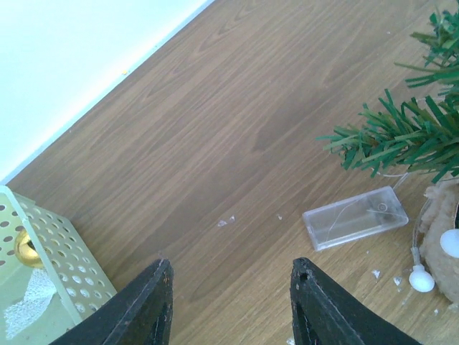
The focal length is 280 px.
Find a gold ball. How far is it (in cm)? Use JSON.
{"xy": [26, 253], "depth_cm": 26.9}
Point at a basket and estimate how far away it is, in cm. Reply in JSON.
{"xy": [83, 287], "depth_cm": 22.7}
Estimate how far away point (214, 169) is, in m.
0.30
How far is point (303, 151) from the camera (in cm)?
28.2
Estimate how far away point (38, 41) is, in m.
0.33
